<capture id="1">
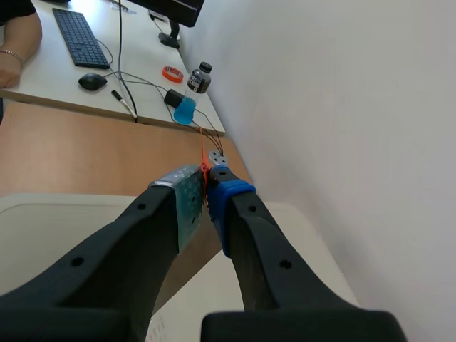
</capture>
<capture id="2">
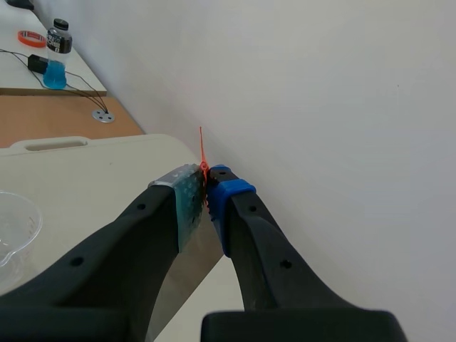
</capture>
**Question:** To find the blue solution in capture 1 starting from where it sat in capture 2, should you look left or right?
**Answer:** right

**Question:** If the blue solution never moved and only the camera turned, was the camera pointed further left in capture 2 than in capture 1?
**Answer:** no

